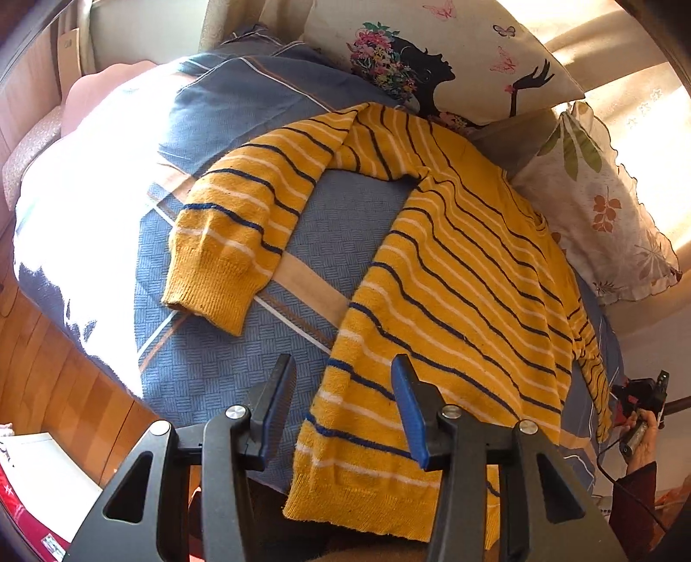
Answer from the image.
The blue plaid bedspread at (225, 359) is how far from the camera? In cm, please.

around 15.7 cm

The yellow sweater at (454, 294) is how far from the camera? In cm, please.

around 23.3 cm

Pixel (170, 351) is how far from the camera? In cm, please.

around 14.5 cm

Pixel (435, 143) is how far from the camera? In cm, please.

around 30.7 cm

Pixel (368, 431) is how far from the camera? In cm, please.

around 16.0 cm

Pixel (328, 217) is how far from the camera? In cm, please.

around 22.4 cm

